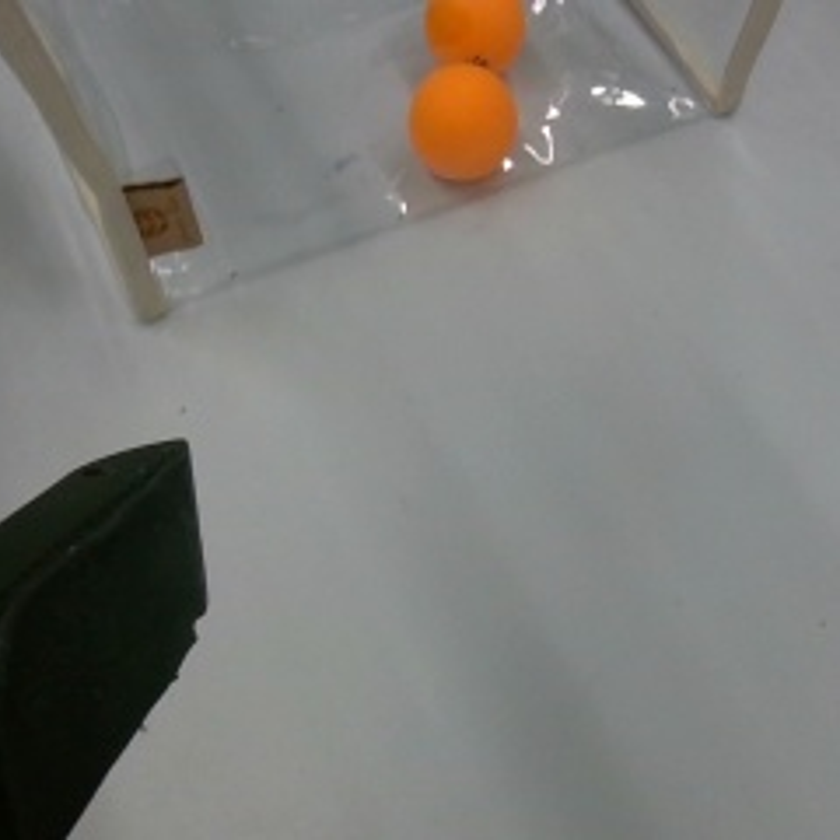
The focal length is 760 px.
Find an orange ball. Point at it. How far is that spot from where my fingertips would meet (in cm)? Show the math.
Where the fingertips would meet: pixel (563, 463), depth ≈ 11.2 cm
Orange ball: pixel (463, 113), depth ≈ 27.0 cm
Ahead = object depth − fingertip depth = 27.0 − 11.2 = 15.8 cm
Right of the fingertips ≈ -2.3 cm
Down from the fingertips ≈ -11.5 cm
Total distance = √(ahead² + right² + down²) = √(15.8² + (-2.3)² + (-11.5)²) = 19.7 cm
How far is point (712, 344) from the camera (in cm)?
27.5
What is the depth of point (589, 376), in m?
0.27
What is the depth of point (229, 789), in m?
0.21
